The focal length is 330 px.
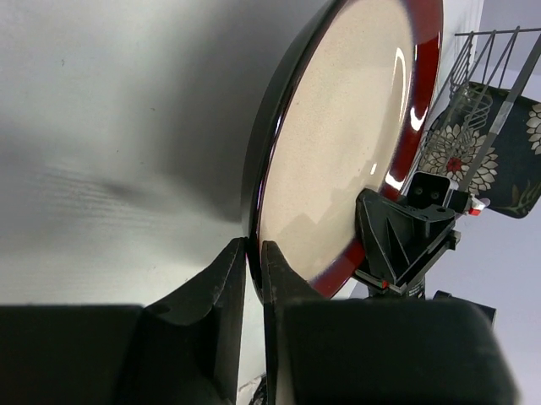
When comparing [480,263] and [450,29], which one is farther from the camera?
[480,263]

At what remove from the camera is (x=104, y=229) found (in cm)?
15.6

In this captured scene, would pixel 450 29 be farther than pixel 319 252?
Yes

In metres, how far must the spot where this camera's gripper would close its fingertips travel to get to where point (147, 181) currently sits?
0.063

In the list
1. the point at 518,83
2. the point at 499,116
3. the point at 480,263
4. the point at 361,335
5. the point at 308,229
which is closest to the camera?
the point at 361,335

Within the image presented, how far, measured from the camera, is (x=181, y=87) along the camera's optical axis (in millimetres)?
155

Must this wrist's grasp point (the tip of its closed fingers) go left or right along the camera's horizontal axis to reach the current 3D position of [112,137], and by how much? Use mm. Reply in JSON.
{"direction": "left", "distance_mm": 60}

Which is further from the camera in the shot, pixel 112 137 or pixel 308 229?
pixel 308 229

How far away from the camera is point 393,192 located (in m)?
0.272

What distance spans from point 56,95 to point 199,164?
82mm

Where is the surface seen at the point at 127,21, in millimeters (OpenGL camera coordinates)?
(-53, 70, -123)

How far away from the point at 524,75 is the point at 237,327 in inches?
24.15

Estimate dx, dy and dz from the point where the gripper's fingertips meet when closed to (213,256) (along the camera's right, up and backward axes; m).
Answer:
(-0.034, -0.019, -0.091)

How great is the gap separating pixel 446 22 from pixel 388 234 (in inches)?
13.95

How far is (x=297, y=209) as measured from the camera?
18.3 cm

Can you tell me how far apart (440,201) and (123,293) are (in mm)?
302

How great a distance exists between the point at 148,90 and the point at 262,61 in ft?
0.253

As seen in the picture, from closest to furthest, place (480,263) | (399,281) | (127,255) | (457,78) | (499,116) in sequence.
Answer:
(127,255) → (399,281) → (499,116) → (457,78) → (480,263)

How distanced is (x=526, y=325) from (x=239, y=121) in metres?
0.776

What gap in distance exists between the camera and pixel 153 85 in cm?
14.3

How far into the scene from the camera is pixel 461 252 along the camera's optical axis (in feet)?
2.415

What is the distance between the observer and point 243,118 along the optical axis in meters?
0.199

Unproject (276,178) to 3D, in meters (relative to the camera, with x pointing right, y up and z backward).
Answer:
(0.004, 0.014, -0.153)

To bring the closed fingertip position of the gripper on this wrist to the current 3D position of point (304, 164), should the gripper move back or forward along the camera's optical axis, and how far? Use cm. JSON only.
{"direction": "forward", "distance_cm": 2.1}

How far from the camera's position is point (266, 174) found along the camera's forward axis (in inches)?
4.72

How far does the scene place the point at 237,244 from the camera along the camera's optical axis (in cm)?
13.4

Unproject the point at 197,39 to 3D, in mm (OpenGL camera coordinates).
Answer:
(-32, 77, -150)
